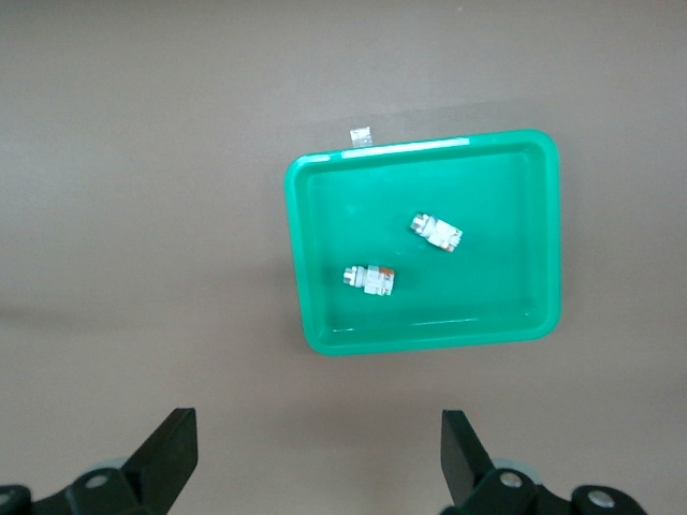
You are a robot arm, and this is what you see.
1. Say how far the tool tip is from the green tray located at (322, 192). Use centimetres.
41.4 centimetres
